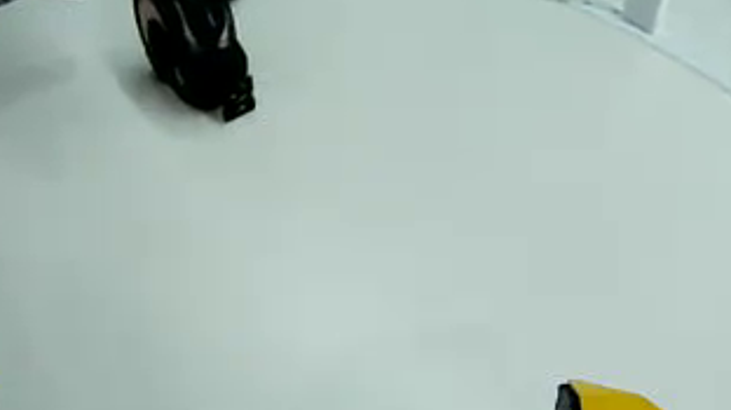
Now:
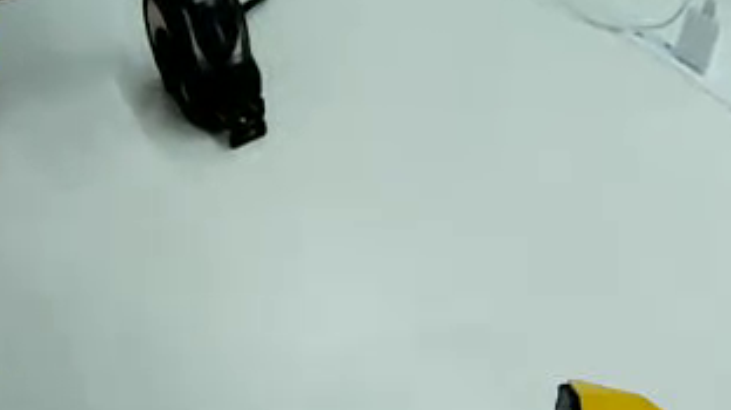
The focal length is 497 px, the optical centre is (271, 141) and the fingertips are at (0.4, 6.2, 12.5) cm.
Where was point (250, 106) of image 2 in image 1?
[239, 84]
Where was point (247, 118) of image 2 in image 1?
[237, 95]
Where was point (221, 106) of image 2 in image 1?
[212, 86]
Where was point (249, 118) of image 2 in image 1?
[239, 94]
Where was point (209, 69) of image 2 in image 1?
[201, 51]
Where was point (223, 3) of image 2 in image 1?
out of view
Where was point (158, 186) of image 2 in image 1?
[153, 170]
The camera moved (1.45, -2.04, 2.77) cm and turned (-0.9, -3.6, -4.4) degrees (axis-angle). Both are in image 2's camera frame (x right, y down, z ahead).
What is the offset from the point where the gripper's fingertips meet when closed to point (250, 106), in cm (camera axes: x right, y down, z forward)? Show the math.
In image 1: (239, 84)
Lens distortion: small
Without the rotation = (239, 84) rotated by (0.9, 3.6, 4.4) degrees = (275, 75)
Disparity in y = 75 − 106 = -31 px
Pixels from centre = 75 − 141 = -66 px
Depth = (focal length × move down − pixels from centre × move ahead) ÷ disparity = (497 × (-2.04) − (-66) × 2.77) ÷ (-31) = (-1013.88 − (-182.82)) ÷ (-31) = -831.06 ÷ (-31) = 26.8 cm
Right of the camera = (x − centre x) × depth ÷ focal length = (250 − 271) × 26.8 ÷ 497 = -1.1 cm
Down from the camera = (y − centre y) × depth ÷ focal length = (106 − 141) × 26.8 ÷ 497 = -1.9 cm
Offset = (right, down, depth) − fingertips = (-1.1, -1.9, 26.8) − (0.4, 6.2, 12.5) = (-1.5, -8.1, 14.3) cm
Between the fingers? no
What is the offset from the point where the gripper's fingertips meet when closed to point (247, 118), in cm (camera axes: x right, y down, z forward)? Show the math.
In image 1: (237, 95)
Lens distortion: small
Without the rotation = (237, 95) rotated by (0.9, 3.6, 4.4) degrees = (272, 86)
Disparity in y = 86 − 118 = -32 px
Pixels from centre = 86 − 141 = -55 px
Depth = (focal length × move down − pixels from centre × move ahead) ÷ disparity = (497 × (-2.04) − (-55) × 2.77) ÷ (-32) = (-1013.88 − (-152.35)) ÷ (-32) = -861.53 ÷ (-32) = 26.9 cm
Right of the camera = (x − centre x) × depth ÷ focal length = (247 − 271) × 26.9 ÷ 497 = -1.3 cm
Down from the camera = (y − centre y) × depth ÷ focal length = (118 − 141) × 26.9 ÷ 497 = -1.2 cm
Offset = (right, down, depth) − fingertips = (-1.3, -1.2, 26.9) − (0.4, 6.2, 12.5) = (-1.7, -7.4, 14.4) cm
Between the fingers? no
